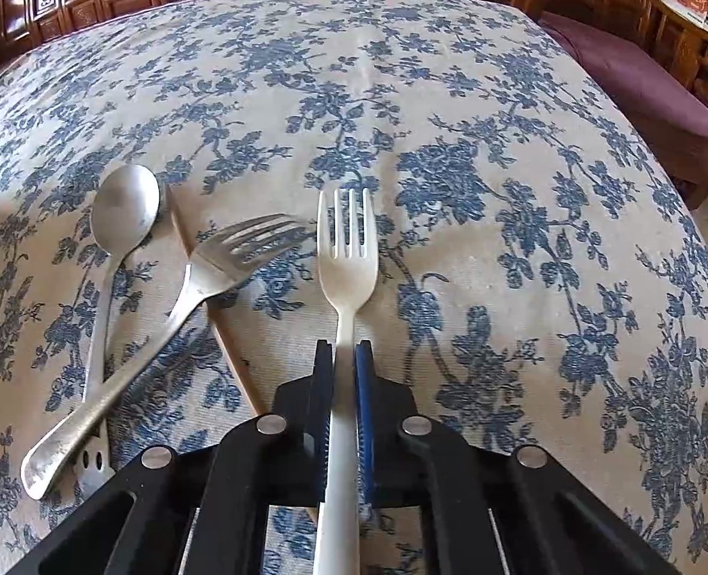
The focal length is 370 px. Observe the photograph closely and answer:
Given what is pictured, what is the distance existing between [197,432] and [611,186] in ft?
0.854

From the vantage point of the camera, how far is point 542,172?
19.2cm

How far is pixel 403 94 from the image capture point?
0.231 metres

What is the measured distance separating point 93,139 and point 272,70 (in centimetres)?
15.2

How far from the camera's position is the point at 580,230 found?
16.9 centimetres

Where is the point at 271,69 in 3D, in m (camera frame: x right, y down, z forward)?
(-0.065, -0.174, 0.254)

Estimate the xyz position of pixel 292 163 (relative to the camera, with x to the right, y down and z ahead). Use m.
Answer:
(-0.033, -0.067, 0.190)

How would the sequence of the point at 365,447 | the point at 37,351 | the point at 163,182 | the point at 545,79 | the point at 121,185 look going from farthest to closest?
the point at 545,79, the point at 163,182, the point at 121,185, the point at 37,351, the point at 365,447

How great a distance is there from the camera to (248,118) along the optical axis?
0.703 ft

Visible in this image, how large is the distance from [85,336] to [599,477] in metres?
0.221

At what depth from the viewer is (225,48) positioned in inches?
11.33

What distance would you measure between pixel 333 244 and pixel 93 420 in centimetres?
12.5

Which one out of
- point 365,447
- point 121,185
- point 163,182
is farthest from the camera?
point 163,182

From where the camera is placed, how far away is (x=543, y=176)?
0.622ft

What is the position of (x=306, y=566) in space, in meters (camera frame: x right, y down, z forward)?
(-0.014, 0.091, 0.093)

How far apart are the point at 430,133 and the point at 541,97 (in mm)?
127

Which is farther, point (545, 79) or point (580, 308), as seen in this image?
point (545, 79)

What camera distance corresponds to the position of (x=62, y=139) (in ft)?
0.715

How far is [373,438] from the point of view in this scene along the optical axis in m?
0.080

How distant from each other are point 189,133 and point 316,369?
185 mm

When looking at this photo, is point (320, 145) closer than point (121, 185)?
No

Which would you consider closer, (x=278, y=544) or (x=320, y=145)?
(x=278, y=544)

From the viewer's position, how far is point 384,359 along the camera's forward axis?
13.3 cm
